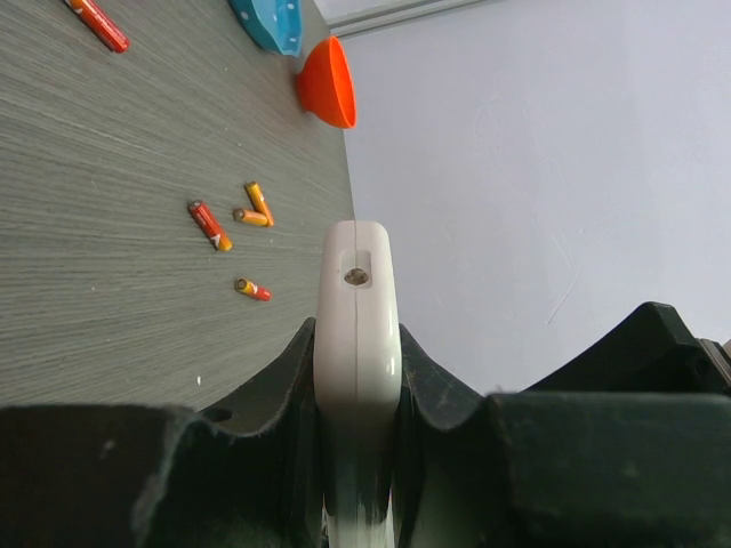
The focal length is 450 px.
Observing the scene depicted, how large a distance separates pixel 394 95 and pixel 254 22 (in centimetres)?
45.1

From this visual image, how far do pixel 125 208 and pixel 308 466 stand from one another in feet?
0.663

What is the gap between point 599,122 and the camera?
2.496ft

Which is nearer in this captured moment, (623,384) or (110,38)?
(623,384)

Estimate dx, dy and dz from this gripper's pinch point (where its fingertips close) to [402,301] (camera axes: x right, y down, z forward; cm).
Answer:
(6.8, 2.8, 66.0)

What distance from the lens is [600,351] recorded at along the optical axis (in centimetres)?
16.5

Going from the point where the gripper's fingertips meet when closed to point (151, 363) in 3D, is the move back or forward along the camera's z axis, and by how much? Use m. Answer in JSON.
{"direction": "forward", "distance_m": 0.092}

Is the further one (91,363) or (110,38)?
(110,38)

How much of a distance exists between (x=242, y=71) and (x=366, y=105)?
1.498ft

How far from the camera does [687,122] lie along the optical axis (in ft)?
2.411

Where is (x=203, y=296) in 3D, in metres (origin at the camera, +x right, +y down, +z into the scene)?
(-0.109, 0.013, 0.299)

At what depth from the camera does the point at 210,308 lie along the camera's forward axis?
307 mm

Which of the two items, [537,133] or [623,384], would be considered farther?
[537,133]

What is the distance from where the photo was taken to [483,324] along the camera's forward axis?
786mm

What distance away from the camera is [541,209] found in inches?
30.44

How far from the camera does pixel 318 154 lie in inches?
24.45

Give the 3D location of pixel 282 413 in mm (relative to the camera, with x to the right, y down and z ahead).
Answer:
(-15, 24, 78)

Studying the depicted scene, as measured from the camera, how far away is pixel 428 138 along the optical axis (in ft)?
2.661

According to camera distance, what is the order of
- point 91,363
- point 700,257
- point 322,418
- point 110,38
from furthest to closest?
point 700,257 → point 110,38 → point 91,363 → point 322,418

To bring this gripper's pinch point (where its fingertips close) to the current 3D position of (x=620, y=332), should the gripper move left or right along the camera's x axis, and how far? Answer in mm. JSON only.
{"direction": "right", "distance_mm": 96}

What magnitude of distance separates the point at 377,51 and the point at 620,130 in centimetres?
45.3

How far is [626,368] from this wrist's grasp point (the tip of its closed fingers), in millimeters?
95

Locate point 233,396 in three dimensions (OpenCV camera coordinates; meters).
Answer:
(-0.026, 0.024, 0.089)

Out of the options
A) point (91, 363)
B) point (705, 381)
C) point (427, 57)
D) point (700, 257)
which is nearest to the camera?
point (705, 381)

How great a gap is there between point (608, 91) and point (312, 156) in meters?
0.537

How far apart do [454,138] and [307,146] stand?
1.097 ft

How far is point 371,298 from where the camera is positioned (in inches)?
3.84
